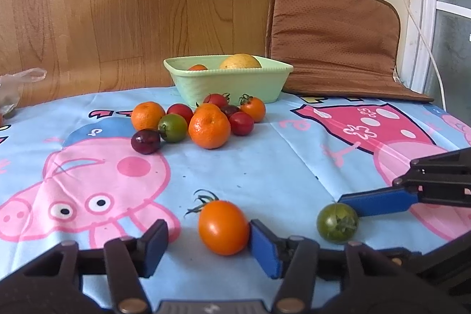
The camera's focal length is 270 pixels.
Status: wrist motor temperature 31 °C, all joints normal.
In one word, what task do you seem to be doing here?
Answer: Picking
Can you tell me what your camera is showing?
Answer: A black gripper with blue tips is reaching toward small round fruits on a light blue cartoon tablecloth, with more fruit and a pale green container farther back.
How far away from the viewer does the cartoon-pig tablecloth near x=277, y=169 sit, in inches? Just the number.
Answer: 8.9
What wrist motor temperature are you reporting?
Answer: My wrist motor temperature is 31 °C.
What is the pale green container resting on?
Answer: The cartoon tablecloth
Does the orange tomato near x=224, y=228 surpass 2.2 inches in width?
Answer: No.
